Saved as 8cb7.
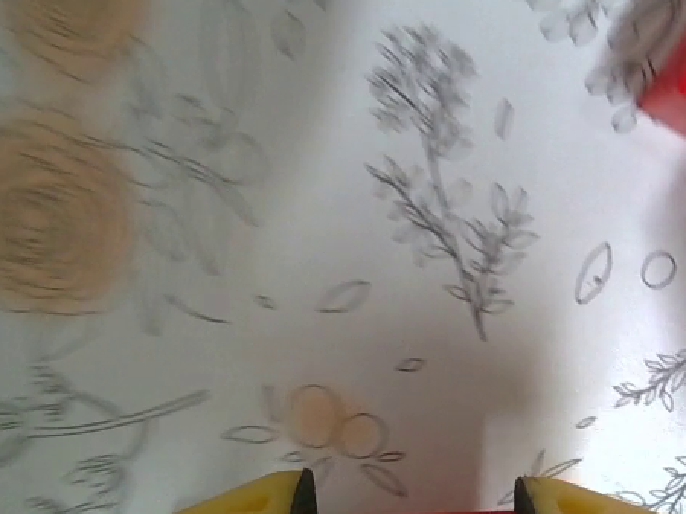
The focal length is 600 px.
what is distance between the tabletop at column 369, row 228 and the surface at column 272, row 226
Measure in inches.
Around 0.7 inches
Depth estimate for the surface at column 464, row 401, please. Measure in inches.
Around 4.3 inches
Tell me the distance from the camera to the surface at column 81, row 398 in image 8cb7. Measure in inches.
Around 4.8 inches
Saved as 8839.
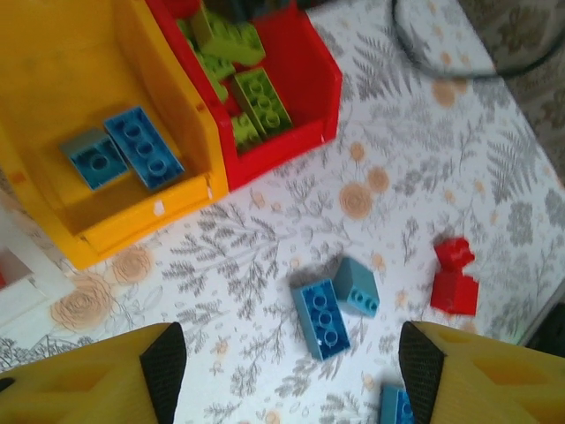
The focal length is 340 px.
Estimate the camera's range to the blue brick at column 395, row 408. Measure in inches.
Around 12.1 inches
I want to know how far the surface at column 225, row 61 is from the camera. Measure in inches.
Around 12.3 inches
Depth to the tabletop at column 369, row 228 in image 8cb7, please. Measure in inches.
Around 4.3 inches
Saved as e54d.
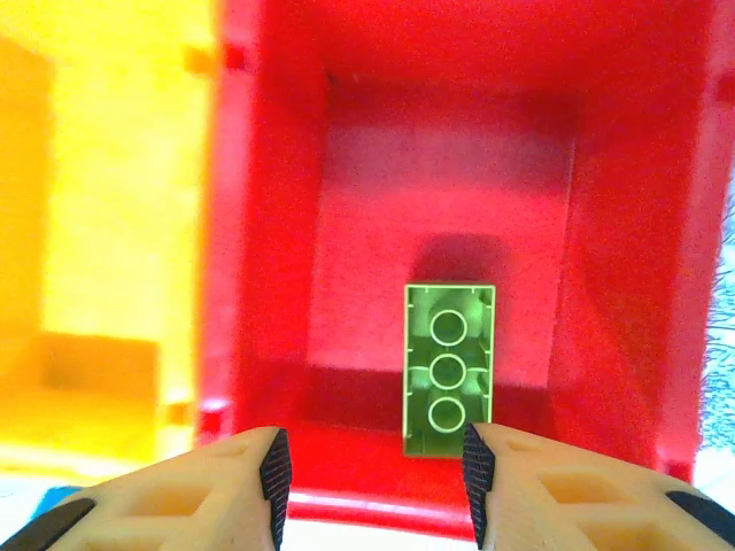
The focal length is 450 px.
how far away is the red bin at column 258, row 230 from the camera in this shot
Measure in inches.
Around 4.7 inches
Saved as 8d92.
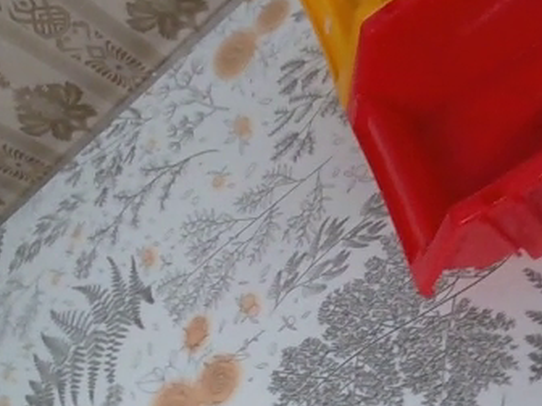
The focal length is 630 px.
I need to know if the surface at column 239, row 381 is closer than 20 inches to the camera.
Yes
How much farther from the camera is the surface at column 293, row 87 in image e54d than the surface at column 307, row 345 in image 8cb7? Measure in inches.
0.8 inches
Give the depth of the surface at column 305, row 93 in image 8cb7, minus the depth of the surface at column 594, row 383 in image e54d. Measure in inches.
-1.2 inches
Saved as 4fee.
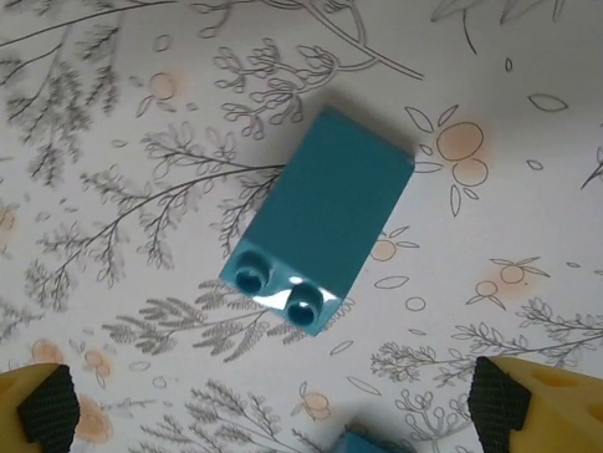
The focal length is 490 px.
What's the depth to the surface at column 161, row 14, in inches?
Around 5.6 inches
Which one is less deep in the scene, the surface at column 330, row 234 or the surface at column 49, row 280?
The surface at column 330, row 234
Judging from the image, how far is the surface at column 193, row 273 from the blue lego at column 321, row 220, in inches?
Around 2.8 inches
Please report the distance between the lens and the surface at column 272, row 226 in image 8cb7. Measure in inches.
Around 4.4 inches
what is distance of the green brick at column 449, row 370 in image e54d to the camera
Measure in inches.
Around 6.4 inches
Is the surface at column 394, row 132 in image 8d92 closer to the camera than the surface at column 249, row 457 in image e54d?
No
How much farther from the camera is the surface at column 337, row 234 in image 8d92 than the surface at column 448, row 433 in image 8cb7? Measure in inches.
10.3 inches
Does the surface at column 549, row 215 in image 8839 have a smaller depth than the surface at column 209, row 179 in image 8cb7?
No
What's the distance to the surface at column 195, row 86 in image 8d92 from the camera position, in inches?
Around 19.8 inches
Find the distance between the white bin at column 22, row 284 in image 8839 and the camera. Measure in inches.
Around 7.8 inches
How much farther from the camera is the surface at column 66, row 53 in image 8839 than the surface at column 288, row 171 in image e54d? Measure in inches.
5.4 inches
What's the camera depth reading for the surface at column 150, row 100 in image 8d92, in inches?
Around 20.9 inches
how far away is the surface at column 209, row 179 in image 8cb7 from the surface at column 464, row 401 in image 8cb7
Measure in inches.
Around 2.5 inches
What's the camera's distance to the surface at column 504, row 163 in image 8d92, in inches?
Around 12.7 inches
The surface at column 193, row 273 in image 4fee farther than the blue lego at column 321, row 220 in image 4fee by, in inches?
Around 2.0 inches
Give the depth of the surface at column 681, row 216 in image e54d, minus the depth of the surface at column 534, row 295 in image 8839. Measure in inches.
-13.4 inches
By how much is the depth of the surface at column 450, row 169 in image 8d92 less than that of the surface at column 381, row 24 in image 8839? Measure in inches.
3.7 inches
